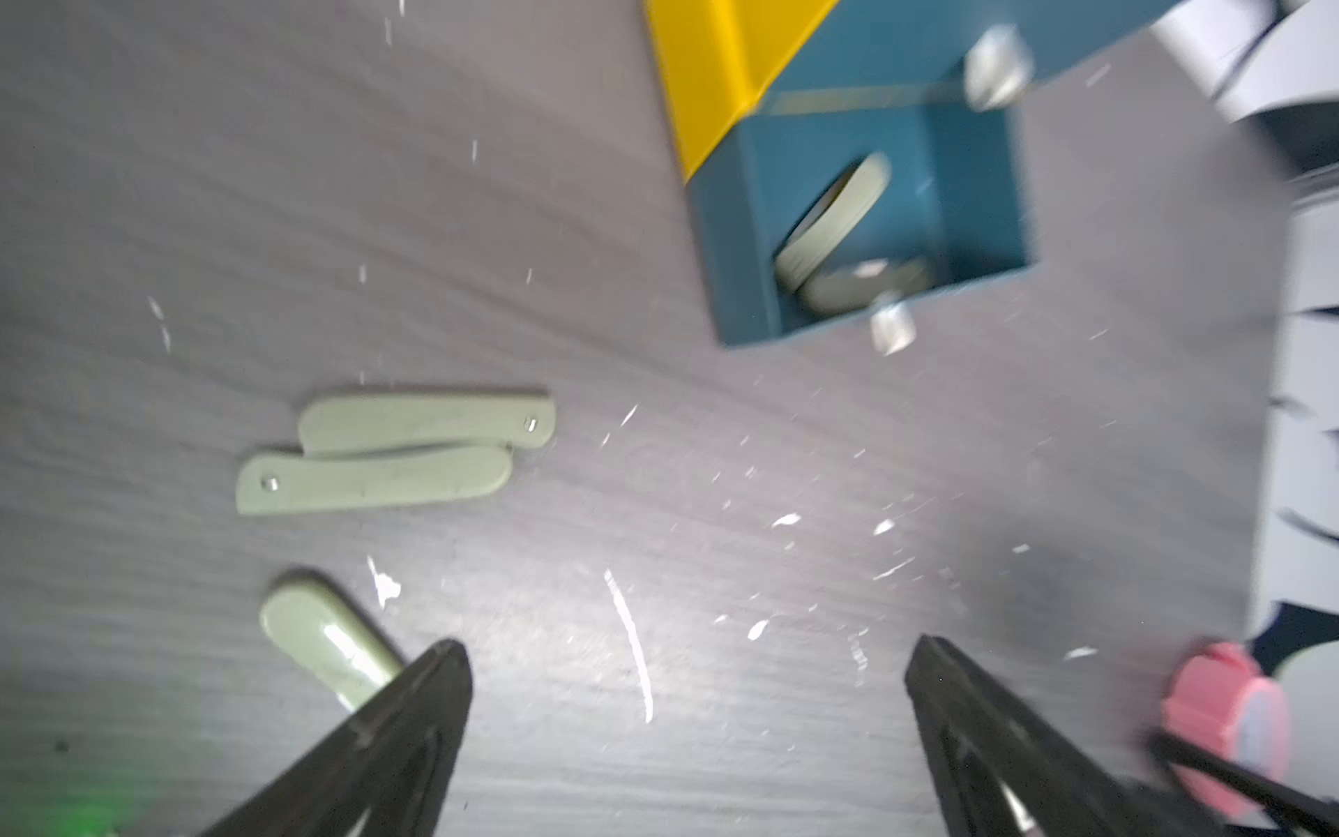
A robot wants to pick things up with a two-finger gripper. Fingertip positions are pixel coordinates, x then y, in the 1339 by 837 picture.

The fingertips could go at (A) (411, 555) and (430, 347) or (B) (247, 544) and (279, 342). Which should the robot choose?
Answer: A

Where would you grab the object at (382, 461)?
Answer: [[386, 539], [448, 361]]

